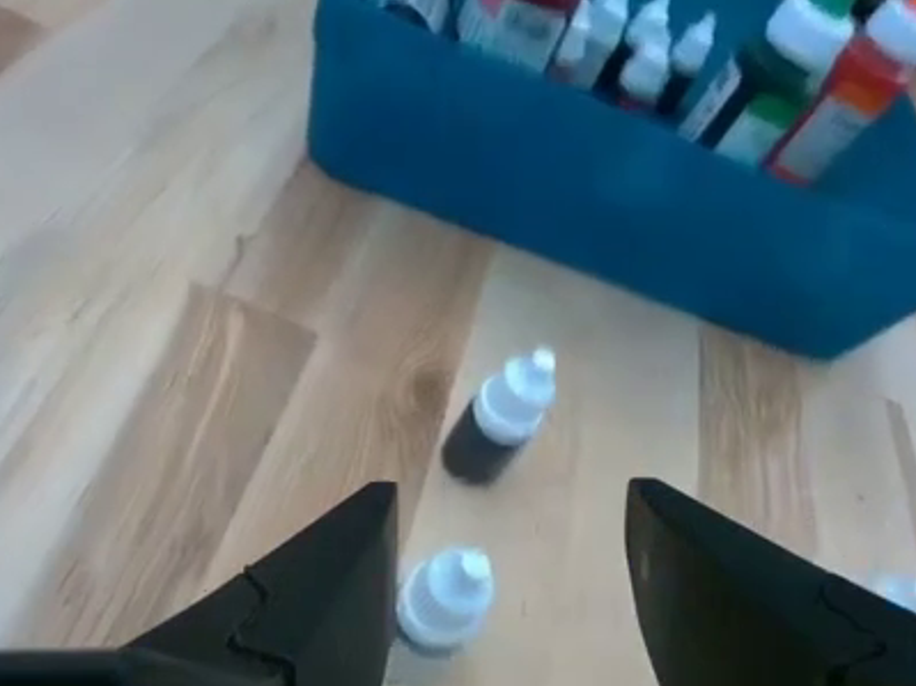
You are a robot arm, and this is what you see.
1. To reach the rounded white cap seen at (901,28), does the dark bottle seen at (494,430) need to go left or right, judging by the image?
right
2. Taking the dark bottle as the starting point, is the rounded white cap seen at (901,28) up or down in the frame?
up
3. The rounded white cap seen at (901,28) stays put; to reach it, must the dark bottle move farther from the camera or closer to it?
farther
